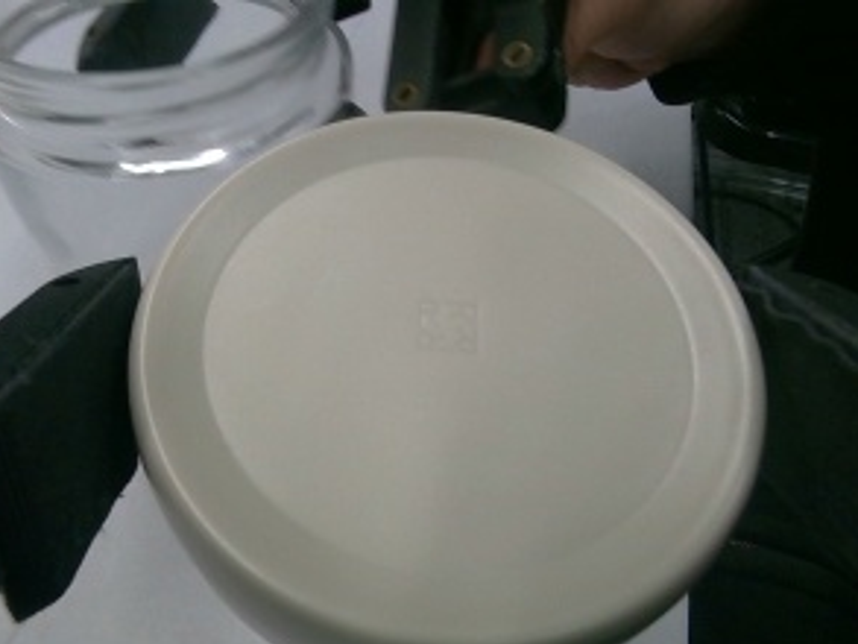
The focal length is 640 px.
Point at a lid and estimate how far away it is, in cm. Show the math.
Location: (443, 382)
Edges: (190, 556), (699, 238)
Span in pixels = sqrt((699 - 190)^2 + (556 - 238)^2) = 600 px
Real span ≈ 8.0 cm
Distance from the camera = focal length * real span / span in pixels = 640 * 8.0 / 600 = 8.5 cm
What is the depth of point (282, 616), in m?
0.069
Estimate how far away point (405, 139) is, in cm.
10.0
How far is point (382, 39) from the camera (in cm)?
38.9
